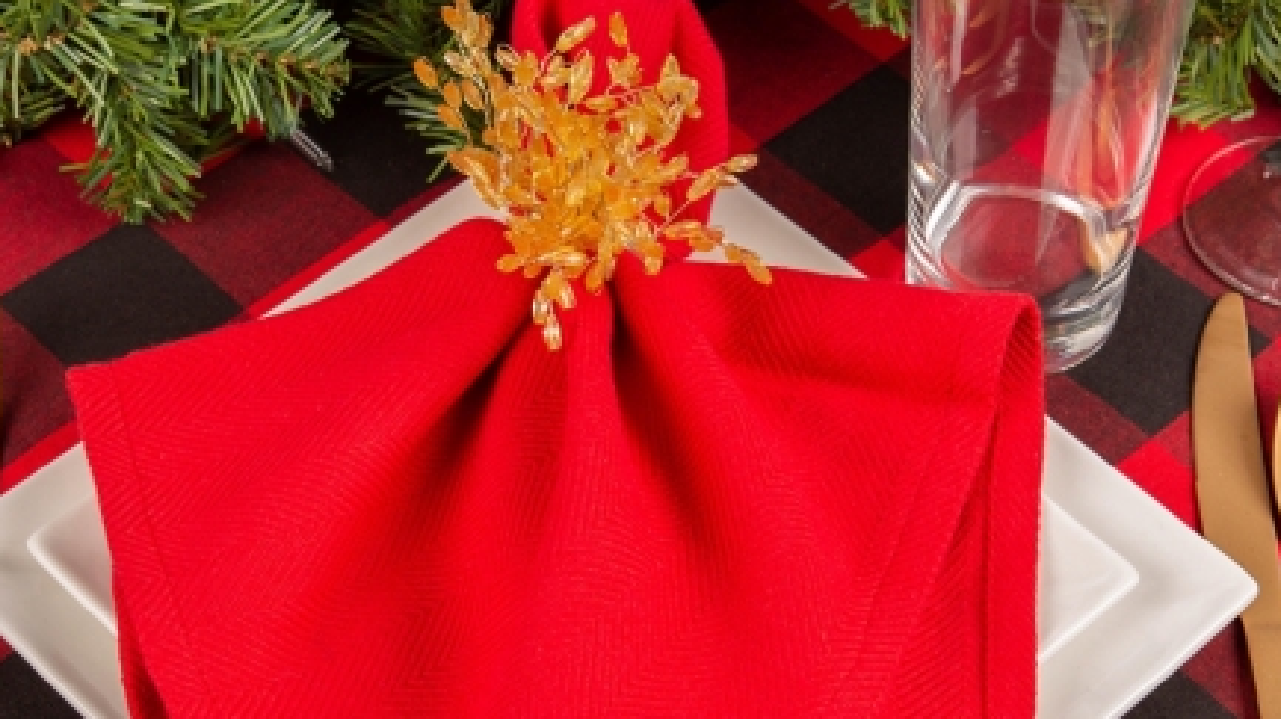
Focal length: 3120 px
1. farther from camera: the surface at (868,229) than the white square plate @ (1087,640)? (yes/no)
Yes
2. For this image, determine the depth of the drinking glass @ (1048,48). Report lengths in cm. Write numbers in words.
Eighty-five centimetres
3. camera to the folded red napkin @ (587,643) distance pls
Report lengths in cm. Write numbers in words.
Seventy-six centimetres
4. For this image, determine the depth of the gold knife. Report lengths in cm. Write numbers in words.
Eighty-five centimetres
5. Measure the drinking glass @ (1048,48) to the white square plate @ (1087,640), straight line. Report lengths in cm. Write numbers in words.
Sixteen centimetres
